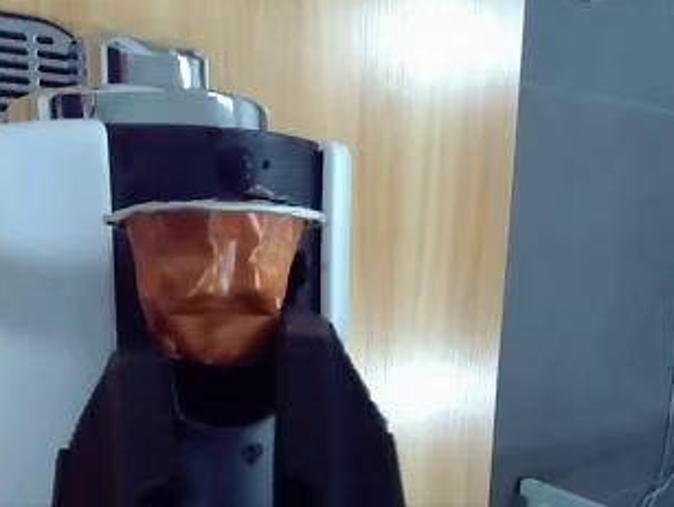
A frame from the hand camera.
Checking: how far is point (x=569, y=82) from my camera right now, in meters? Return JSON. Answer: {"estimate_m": 1.836}
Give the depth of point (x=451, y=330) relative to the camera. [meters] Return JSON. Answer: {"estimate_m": 0.494}
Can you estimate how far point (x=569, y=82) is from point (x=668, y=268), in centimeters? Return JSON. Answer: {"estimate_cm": 73.0}
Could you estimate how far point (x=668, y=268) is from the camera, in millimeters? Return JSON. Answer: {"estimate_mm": 2193}
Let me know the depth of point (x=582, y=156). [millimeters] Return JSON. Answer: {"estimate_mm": 1890}
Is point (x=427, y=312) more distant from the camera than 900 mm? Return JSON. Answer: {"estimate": false}
